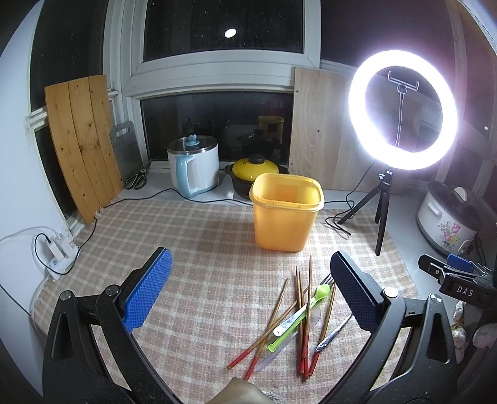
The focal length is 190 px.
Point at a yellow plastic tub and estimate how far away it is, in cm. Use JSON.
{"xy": [283, 222], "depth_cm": 36.2}
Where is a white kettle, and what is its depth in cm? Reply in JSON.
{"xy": [194, 159], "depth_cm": 53.4}
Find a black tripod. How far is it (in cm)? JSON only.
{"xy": [382, 188], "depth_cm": 37.8}
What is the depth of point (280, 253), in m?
0.416
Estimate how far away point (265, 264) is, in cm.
39.1
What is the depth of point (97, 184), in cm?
48.7
